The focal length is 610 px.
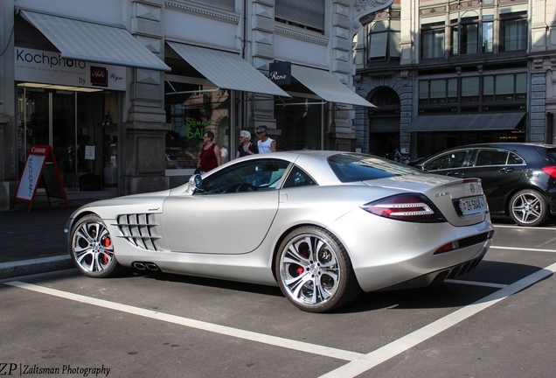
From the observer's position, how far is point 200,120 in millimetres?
16328

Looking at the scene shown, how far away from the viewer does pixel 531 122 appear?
35938 mm

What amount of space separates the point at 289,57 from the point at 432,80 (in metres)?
24.2

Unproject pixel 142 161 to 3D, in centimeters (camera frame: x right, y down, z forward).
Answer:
(-316, -64, 1419)

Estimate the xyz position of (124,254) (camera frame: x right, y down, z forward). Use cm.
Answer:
(-161, 69, 643)

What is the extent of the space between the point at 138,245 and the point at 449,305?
315 centimetres

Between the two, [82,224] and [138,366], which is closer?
[138,366]

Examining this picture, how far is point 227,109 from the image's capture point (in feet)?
55.6

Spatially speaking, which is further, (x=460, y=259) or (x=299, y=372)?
(x=460, y=259)

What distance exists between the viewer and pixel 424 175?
575 cm

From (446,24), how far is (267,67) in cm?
2614

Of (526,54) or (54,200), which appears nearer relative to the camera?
(54,200)

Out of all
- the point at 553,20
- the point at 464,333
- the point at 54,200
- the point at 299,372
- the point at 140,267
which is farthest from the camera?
the point at 553,20

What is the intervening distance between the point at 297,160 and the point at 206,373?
7.95 ft

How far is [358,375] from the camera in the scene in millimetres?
3688

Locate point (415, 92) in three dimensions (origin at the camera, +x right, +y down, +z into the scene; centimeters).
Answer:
(925, -649, 4106)

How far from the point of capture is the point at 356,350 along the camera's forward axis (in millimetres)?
4191

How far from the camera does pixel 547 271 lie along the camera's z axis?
6660 millimetres

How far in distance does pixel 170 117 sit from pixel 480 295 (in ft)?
36.7

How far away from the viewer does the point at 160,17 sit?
14570 millimetres

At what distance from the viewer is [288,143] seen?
19.5 m

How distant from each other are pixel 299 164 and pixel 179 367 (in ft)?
7.71

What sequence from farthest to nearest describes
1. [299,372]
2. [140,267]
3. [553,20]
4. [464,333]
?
1. [553,20]
2. [140,267]
3. [464,333]
4. [299,372]
